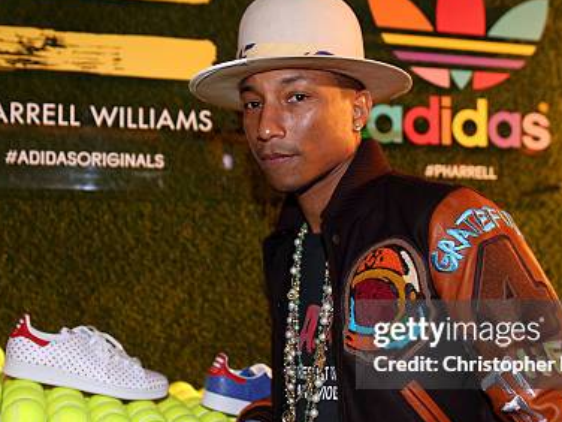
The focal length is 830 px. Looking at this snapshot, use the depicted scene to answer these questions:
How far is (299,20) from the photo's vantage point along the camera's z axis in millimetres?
1733

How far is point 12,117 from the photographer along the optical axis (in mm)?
3001

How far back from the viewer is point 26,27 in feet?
10.0

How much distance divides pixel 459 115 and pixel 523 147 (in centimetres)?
31

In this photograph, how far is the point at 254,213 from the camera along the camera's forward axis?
3.29 metres

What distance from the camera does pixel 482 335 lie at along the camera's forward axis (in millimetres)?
1360

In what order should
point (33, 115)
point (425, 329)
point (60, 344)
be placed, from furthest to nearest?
point (33, 115)
point (60, 344)
point (425, 329)

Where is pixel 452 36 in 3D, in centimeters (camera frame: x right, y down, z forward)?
(71, -72, 346)

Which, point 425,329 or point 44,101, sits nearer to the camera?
point 425,329

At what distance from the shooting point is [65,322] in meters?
3.05

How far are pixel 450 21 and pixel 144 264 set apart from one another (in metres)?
1.60

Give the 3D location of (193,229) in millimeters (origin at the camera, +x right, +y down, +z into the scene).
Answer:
(-341, 73, 3219)

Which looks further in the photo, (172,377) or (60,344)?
(172,377)

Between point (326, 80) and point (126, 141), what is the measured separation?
1.55 meters

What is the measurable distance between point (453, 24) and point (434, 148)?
20.8 inches

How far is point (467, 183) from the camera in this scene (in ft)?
11.2

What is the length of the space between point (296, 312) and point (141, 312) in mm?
1476

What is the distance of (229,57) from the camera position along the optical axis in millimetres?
3284

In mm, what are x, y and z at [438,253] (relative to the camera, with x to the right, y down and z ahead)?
(273, 74, 1430)

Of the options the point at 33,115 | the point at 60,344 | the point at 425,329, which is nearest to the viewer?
the point at 425,329

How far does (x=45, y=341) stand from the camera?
2.19 metres

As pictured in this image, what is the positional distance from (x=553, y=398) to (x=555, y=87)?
2576mm
